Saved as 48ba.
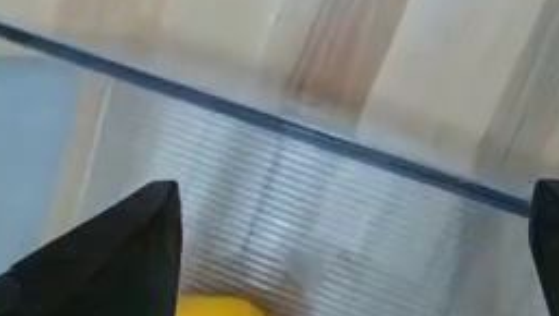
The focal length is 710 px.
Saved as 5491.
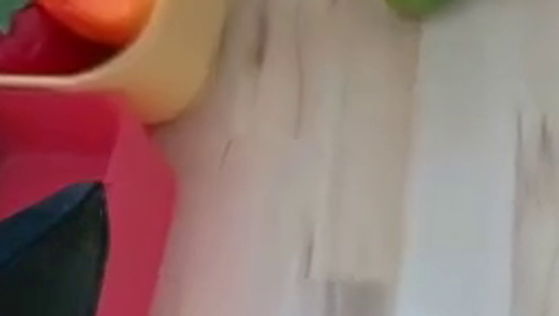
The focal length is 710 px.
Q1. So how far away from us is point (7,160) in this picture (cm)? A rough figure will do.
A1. Approximately 37 cm.

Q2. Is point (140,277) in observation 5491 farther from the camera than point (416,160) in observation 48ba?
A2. Yes.

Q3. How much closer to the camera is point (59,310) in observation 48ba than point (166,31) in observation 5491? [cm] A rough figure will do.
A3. 23 cm.

